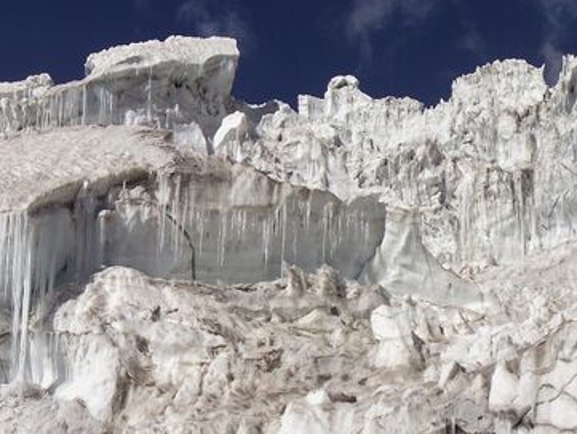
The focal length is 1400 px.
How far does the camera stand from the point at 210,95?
46.8 meters

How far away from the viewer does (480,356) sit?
1093 inches

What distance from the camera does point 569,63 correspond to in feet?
208

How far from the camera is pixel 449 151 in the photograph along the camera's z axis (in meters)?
60.7

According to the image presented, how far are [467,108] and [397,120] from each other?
3.28 meters

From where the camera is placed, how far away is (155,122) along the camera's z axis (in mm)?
43498

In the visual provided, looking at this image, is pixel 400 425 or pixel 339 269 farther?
pixel 339 269

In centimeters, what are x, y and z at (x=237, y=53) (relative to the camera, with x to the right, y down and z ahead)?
(-170, -543, 4671)

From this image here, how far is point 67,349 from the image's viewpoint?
30132 mm

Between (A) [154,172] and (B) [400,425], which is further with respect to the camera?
(A) [154,172]

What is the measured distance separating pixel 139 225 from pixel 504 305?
940 centimetres

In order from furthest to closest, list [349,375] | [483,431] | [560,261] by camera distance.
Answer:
[560,261], [349,375], [483,431]

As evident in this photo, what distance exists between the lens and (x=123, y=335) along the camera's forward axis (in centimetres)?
2984

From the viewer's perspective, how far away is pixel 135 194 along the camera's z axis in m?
32.8

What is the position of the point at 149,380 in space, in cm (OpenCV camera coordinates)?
(-289, 339, 2918)

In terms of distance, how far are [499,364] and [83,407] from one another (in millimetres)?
8824

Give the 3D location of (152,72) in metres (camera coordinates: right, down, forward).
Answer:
(-4.30, -4.55, 44.41)

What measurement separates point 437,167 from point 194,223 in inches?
1055

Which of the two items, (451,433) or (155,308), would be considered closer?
(451,433)

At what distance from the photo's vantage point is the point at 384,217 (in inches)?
1391

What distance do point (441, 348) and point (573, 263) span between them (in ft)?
44.4

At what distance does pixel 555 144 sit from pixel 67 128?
27.2 m

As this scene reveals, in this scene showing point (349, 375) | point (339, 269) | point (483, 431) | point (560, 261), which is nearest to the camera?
point (483, 431)
